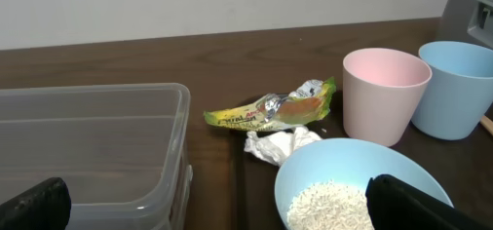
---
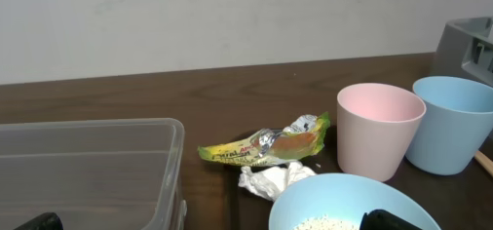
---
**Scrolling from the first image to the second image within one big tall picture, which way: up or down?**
up

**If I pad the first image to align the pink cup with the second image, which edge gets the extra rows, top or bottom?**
top

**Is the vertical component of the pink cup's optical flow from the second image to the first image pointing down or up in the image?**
up

